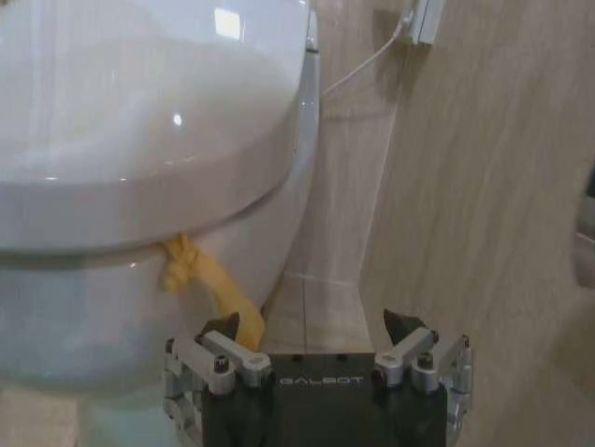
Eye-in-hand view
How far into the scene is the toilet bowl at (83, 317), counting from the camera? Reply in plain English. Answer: The camera is separated from the toilet bowl at (83, 317) by 9 inches.
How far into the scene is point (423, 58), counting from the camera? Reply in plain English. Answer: The camera is separated from point (423, 58) by 28 inches.
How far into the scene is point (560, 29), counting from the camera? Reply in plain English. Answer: The camera is separated from point (560, 29) by 14 inches.
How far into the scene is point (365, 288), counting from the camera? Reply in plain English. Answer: The camera is separated from point (365, 288) by 34 inches.
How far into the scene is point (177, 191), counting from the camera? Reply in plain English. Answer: The camera is separated from point (177, 191) by 9 inches.
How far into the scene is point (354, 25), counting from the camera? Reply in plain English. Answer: The camera is separated from point (354, 25) by 30 inches.
